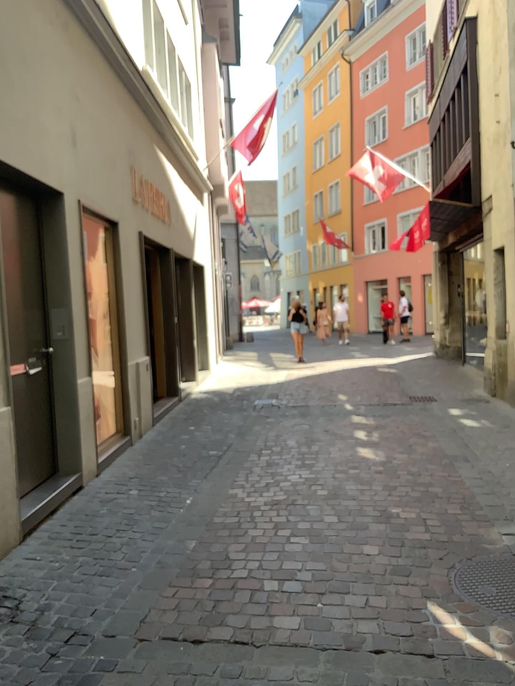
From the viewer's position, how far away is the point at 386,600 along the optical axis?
2711 millimetres

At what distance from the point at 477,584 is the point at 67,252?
3549 mm

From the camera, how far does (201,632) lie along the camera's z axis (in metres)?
2.51

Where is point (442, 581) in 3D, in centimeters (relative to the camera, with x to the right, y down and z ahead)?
(92, 120, 289)

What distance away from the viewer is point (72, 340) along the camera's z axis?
4555 mm

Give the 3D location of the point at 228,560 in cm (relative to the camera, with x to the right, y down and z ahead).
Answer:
(-17, 121, 320)

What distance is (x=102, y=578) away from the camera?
3.06 metres

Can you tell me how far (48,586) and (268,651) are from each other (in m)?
1.28

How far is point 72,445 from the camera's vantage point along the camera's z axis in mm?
4598

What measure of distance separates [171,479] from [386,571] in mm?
2247

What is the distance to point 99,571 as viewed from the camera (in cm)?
315

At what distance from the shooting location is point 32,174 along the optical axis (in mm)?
3871

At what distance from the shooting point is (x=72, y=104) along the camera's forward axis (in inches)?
187

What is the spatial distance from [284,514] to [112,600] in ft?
4.45

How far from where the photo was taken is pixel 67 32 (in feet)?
15.5

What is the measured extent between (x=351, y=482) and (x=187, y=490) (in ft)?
4.16

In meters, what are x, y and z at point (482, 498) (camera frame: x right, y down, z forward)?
(1.58, 1.11, 4.09)
